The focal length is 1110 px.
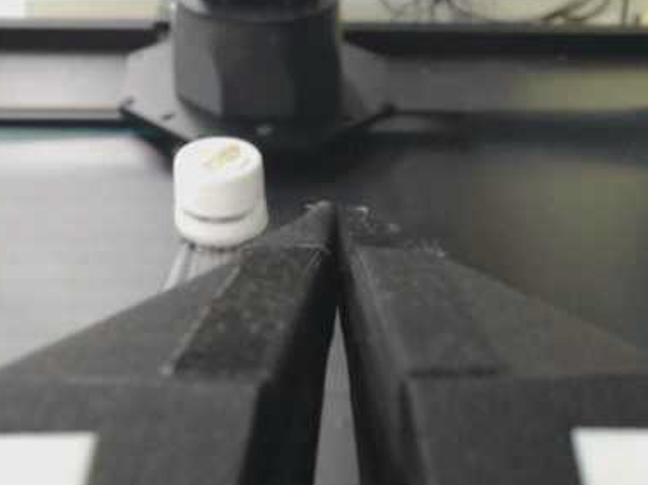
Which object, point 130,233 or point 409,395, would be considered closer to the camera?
point 409,395

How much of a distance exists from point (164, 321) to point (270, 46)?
0.58m

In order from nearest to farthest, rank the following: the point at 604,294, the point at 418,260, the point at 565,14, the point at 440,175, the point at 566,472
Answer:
the point at 566,472
the point at 418,260
the point at 604,294
the point at 440,175
the point at 565,14

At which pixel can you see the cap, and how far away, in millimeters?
[217,188], 383 millimeters

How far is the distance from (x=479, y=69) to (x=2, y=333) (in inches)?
17.34

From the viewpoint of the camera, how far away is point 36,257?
62.8 centimetres

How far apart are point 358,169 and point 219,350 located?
619 millimetres

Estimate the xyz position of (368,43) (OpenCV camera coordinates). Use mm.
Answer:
(35, -158, 876)

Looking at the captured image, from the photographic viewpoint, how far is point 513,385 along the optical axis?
0.285 ft

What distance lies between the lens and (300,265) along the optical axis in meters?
0.12

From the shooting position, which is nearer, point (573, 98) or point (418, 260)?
point (418, 260)

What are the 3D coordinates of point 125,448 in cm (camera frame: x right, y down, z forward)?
(-1.4, 1.5, 8.0)

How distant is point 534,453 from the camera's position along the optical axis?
7.9cm

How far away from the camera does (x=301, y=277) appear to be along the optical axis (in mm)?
120

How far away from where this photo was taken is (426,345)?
0.10 meters

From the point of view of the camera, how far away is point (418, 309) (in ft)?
0.35

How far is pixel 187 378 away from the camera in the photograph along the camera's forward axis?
0.09 m

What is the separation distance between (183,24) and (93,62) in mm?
186
